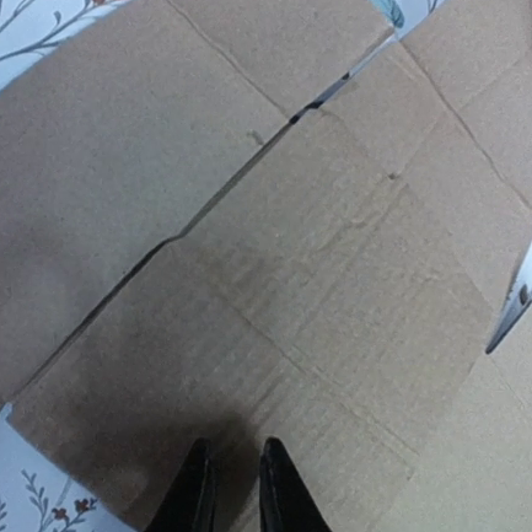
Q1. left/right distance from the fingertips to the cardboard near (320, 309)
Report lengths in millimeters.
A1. 23 mm to the right.

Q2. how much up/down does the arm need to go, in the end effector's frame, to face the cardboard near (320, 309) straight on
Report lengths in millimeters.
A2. 21 mm up.

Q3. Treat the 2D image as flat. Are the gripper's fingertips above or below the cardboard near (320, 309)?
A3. Below.

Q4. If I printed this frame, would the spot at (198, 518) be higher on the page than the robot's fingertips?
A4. No.

